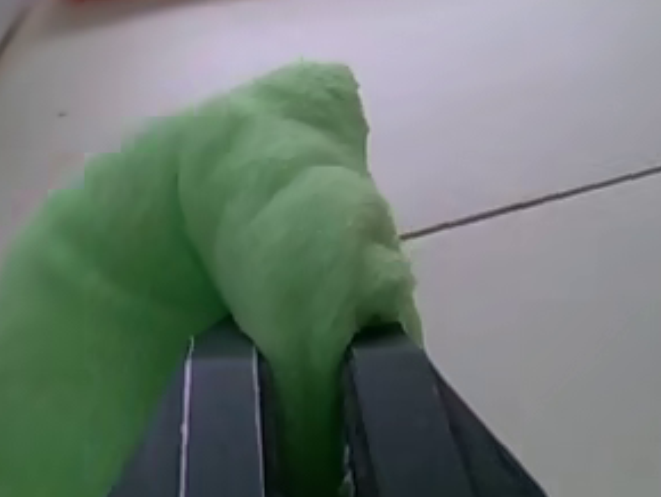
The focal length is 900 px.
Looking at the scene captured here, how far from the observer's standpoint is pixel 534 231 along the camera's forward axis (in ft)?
0.86

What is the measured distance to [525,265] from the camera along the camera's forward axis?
255 mm

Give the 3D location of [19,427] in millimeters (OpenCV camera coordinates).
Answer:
(-37, 22, 104)

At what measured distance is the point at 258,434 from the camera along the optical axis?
0.238 feet

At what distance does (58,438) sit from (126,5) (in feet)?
1.16

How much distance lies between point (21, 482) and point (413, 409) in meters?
0.05

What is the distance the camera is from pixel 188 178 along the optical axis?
10.7cm

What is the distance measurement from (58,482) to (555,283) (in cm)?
17.7

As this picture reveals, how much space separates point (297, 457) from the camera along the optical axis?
81mm

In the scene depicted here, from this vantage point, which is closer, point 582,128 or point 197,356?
point 197,356

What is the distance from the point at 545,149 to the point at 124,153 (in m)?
0.19

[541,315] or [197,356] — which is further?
[541,315]

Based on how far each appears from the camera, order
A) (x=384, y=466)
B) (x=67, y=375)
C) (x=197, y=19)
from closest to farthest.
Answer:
(x=384, y=466), (x=67, y=375), (x=197, y=19)

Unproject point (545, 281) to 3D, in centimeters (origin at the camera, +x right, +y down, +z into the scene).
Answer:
(5.7, 0.9, 25.1)

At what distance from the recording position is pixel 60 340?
0.350 ft

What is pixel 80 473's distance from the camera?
9.7 cm

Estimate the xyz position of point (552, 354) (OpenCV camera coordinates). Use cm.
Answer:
(5.5, 2.7, 23.6)

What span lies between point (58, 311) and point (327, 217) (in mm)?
40

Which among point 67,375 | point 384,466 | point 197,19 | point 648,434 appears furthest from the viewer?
point 197,19

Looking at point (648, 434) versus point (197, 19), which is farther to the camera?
point (197, 19)

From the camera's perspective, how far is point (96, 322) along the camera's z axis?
105 millimetres

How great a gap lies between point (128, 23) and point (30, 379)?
1.081ft

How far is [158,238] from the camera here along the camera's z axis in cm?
10.7
